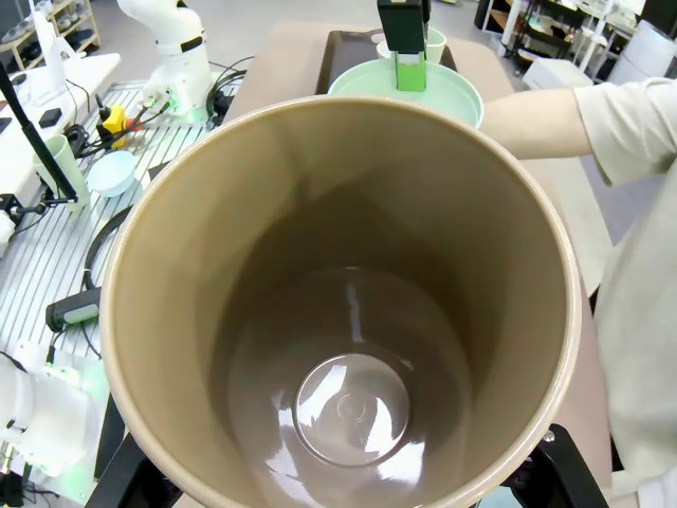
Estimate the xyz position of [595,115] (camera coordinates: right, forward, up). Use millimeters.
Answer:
(284, 345, 166)

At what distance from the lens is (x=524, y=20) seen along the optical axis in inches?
87.10

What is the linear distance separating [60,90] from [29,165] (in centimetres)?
31.4

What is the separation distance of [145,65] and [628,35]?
12.247ft

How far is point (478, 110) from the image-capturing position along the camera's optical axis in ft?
0.812

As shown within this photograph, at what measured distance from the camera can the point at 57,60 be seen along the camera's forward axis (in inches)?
25.94

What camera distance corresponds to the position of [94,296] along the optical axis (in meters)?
0.544

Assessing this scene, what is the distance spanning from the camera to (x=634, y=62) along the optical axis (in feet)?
6.358

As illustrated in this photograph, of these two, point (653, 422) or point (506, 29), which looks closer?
point (653, 422)

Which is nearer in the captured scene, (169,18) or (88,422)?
(88,422)

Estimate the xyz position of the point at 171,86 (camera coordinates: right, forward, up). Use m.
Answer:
(-0.407, 0.782, 0.420)

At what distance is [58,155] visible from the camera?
1.843ft

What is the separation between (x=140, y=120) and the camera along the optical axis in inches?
30.90

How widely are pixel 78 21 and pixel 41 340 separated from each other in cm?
311.3

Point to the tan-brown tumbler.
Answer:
(349, 319)

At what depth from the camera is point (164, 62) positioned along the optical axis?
0.748 meters

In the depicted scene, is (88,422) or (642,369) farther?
(88,422)

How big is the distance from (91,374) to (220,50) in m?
2.569
